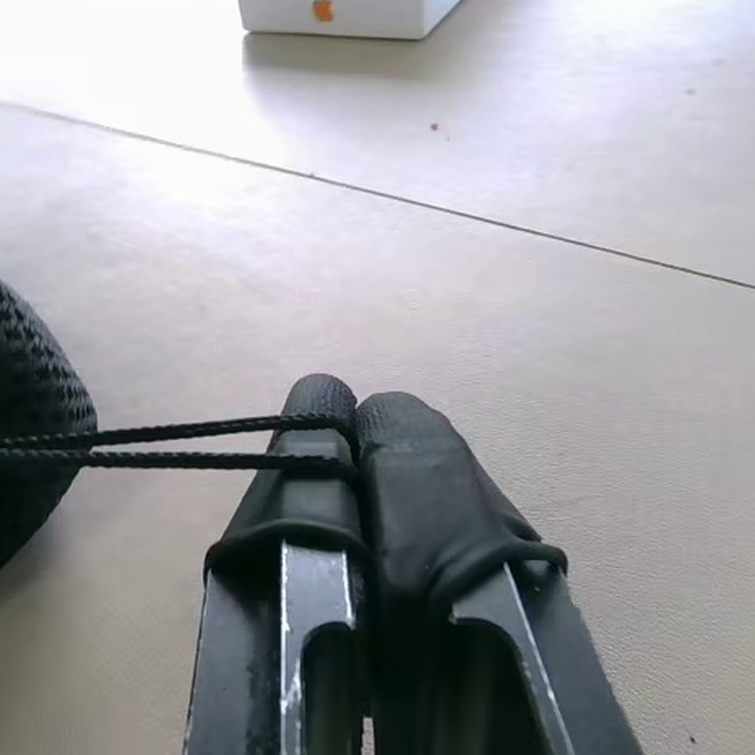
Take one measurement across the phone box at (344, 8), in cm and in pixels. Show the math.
Actual span ≈ 10.3 cm
Edge pixels: (239, 8), (453, 8)
Span in pixels = 453 - 239 = 214 px
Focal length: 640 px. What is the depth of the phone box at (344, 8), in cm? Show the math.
Distance = focal length × actual span / span in pixels = 640 × 10.3 / 214 = 30.8 cm
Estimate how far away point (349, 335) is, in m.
0.17
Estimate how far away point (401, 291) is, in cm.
18.1
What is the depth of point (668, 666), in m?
0.11
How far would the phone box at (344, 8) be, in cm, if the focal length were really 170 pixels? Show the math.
Distance = focal length × actual span / span in pixels = 170 × 10.3 / 214 = 8.2 cm
